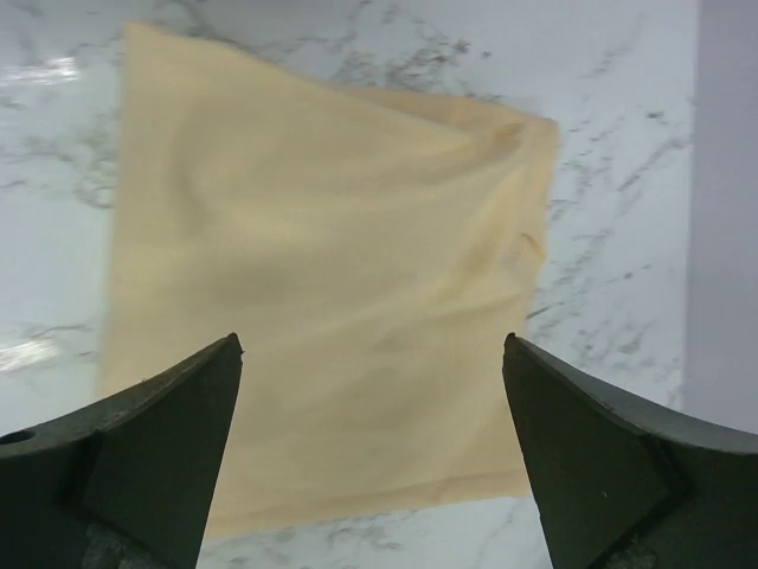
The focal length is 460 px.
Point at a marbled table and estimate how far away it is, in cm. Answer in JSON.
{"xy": [616, 179], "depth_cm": 36.9}
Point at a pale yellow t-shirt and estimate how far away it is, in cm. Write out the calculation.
Position in the image: (319, 295)
Opposite edges: (304, 522), (342, 87)
Apparent size = √((342 − 304)² + (522 − 87)²) = 437 px
Actual size ≈ 25.9 cm
Distance from the camera = focal length × actual size / apparent size = 460 × 25.9 / 437 = 27.3 cm
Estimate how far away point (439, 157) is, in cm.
28.8
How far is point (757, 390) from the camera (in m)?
0.416
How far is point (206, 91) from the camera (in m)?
0.221
